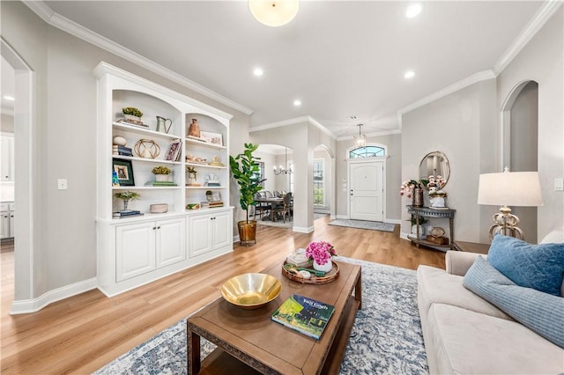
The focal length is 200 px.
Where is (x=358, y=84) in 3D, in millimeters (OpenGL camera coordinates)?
(1321, 1779, -3490)

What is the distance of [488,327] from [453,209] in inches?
128

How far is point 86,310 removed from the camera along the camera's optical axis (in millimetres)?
1969

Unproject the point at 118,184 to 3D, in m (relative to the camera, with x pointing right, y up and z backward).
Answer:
(-1.97, 0.04, -2.43)

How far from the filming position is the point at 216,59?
2783 mm

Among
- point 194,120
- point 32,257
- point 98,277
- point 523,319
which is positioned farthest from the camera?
point 194,120

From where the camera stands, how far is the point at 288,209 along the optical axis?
668 cm

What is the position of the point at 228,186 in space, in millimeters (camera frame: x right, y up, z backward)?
(-986, 24, -3727)

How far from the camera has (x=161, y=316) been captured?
1.88 metres

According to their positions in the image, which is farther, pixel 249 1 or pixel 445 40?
pixel 445 40

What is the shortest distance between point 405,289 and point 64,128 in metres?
4.19

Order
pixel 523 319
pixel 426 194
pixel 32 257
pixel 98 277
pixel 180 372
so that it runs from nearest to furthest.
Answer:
pixel 523 319 → pixel 180 372 → pixel 32 257 → pixel 98 277 → pixel 426 194

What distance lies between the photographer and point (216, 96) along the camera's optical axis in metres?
3.85

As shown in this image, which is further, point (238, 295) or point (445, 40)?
point (445, 40)

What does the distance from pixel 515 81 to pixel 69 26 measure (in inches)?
211

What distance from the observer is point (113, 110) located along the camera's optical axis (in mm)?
2561

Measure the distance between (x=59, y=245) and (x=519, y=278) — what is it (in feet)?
13.0

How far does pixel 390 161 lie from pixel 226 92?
5.28 meters

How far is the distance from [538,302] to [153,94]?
153 inches

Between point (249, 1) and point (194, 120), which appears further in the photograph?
point (194, 120)

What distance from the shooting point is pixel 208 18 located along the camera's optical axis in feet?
6.88

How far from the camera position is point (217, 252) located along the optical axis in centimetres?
341

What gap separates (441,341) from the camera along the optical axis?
1042 millimetres
